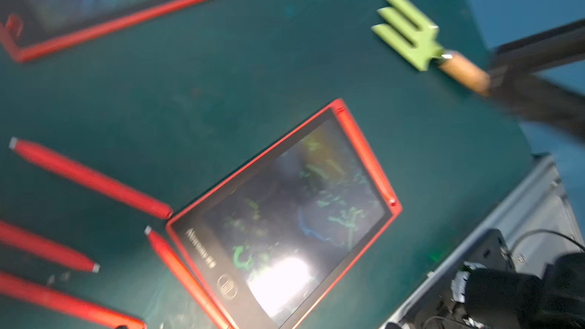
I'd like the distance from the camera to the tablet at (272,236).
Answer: 0.237 metres or so.
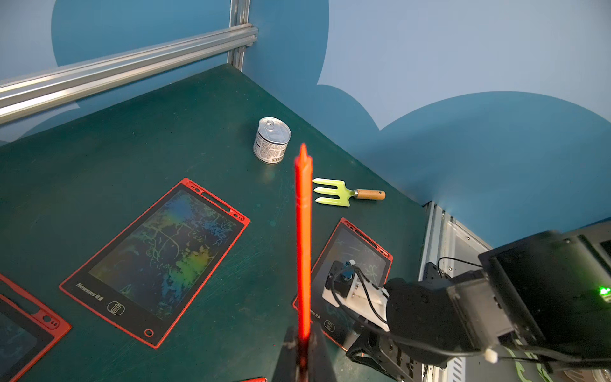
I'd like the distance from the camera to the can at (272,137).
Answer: 0.445 metres or so.
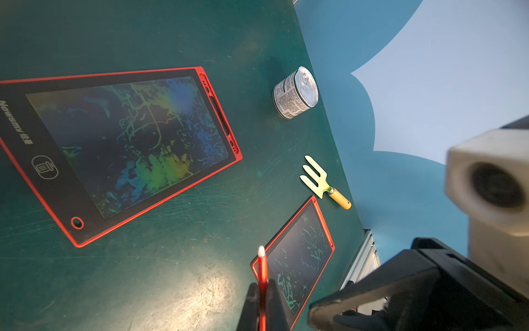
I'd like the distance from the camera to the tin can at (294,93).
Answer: 0.345 metres or so.
